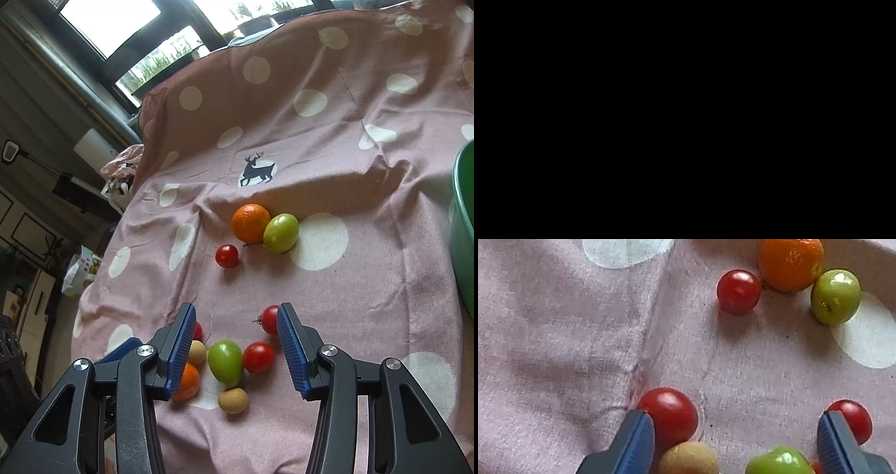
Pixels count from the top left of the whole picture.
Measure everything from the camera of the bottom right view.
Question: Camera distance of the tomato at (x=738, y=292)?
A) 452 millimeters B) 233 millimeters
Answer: B

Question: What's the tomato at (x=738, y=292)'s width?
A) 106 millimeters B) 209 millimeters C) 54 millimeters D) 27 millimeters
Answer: D

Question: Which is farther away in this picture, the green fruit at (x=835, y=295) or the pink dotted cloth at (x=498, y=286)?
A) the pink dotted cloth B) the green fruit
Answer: B

